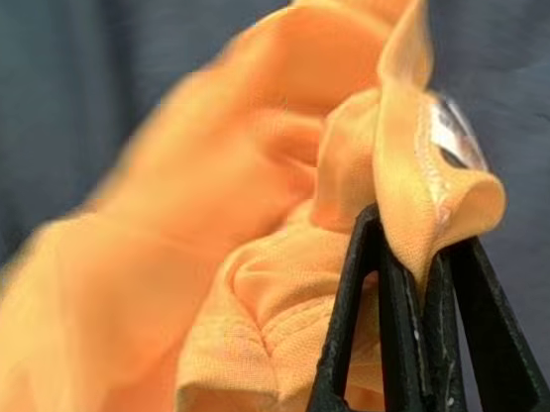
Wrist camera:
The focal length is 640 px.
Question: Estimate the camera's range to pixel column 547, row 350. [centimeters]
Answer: Roughly 31.1 centimeters

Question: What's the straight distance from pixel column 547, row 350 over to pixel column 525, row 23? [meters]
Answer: Roughly 0.177 meters

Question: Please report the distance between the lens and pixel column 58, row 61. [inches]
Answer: Roughly 13.5 inches

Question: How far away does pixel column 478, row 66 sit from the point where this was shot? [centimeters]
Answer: Roughly 33.8 centimeters

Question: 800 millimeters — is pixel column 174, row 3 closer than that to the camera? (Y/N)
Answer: Y

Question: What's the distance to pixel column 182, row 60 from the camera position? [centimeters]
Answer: Roughly 34.4 centimeters

